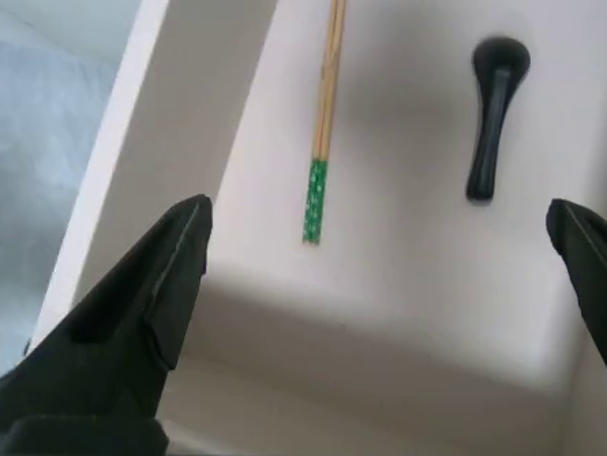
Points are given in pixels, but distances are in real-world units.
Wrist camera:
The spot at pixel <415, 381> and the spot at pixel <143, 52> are 12 inches apart.
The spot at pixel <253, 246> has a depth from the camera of 16 inches.
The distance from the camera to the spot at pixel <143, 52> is 11 inches.
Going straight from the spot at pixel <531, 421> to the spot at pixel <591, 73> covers 11 inches.
